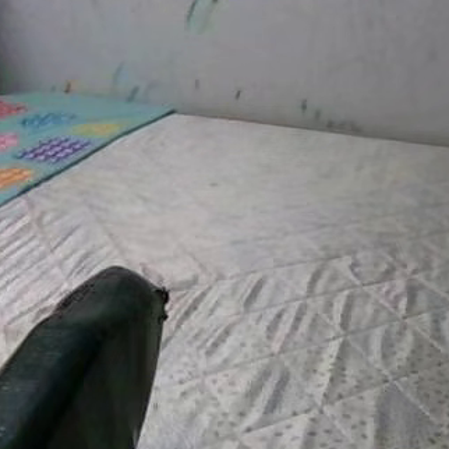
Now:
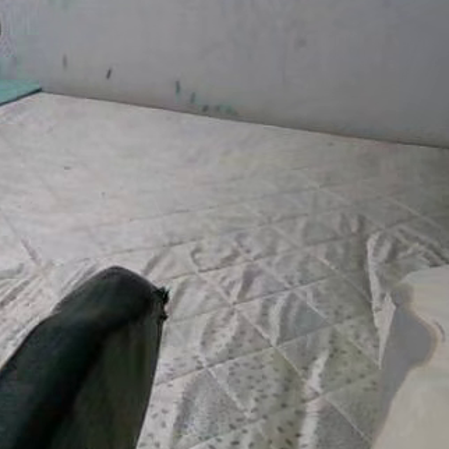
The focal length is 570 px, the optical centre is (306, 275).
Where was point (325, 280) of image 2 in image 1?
out of view
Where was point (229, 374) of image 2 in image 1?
[416, 388]
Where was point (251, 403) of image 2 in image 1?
[445, 418]
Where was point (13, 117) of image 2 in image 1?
[154, 138]
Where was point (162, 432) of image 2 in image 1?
[365, 444]
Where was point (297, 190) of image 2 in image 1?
[438, 205]
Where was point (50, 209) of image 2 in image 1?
[208, 224]
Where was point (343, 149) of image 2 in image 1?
out of view
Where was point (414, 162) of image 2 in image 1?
out of view
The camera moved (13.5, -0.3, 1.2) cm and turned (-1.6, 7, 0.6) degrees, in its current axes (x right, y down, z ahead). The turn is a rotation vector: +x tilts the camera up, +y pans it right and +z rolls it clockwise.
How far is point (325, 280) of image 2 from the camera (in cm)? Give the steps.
Same point in image 1: out of view, so can't triangulate
Depth ≈ 84.5 cm
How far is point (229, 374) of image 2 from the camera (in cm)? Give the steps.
Same point in image 1: (416, 388)
Lens distortion: small
Corrected for the turn = (416, 388) rotated by (1.6, -7, -0.6) degrees = (346, 369)
Parallax in x = 346 - 229 = 117 px
Pixels from centre = 346 - 306 = 40 px
Depth = (focal length · move right - pixels from centre · move ahead) / parallax = (570 · 13.5 - 40 · 1.2) / 117 = (7695 - 48) / 117 = 7647 / 117 = 65.4 cm
